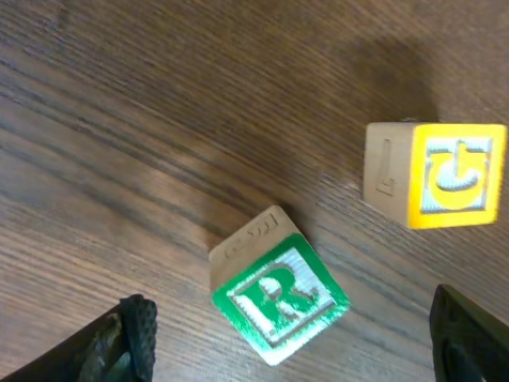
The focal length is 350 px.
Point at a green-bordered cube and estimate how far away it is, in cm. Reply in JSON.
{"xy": [282, 300], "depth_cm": 10.0}
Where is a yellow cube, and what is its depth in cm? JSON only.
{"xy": [432, 162], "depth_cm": 10.0}
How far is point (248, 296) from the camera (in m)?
0.097
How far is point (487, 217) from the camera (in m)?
0.107
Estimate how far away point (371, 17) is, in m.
0.121
